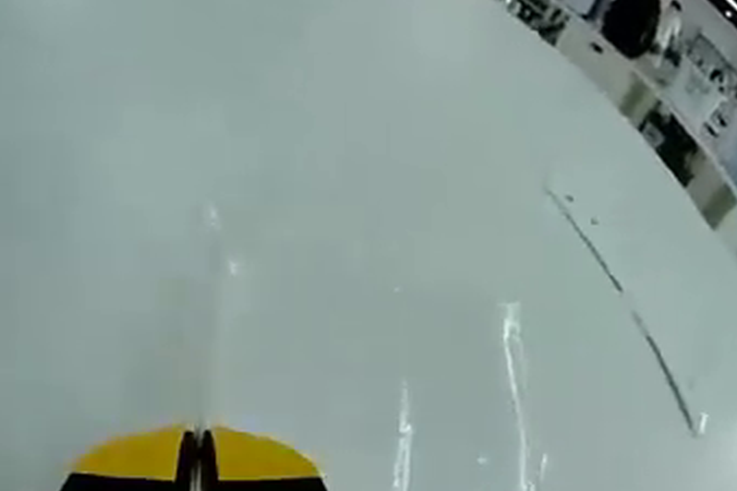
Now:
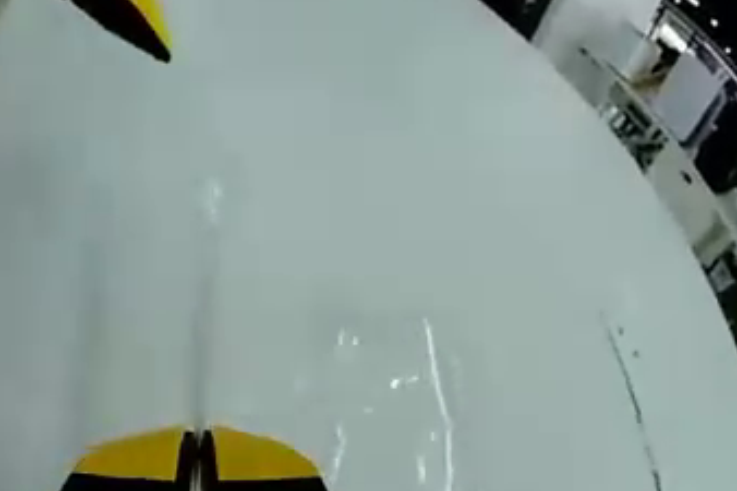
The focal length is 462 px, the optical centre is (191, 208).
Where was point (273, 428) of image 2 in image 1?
[195, 402]
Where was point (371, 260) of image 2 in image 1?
[271, 182]
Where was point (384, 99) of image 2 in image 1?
[256, 17]
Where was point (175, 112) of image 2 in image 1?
[23, 78]
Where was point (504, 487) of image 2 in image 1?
[493, 399]
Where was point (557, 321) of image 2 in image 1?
[500, 204]
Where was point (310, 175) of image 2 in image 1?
[183, 107]
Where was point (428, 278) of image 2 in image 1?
[342, 187]
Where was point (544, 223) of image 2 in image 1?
[459, 108]
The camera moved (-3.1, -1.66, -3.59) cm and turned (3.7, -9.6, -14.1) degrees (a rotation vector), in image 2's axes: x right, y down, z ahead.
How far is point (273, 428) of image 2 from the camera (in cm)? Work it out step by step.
Same point in image 1: (195, 402)
Lens distortion: too large to triangulate
Depth ≈ 20.7 cm
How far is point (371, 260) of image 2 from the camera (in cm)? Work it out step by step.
Same point in image 1: (271, 182)
Lens distortion: too large to triangulate
Depth ≈ 29.6 cm
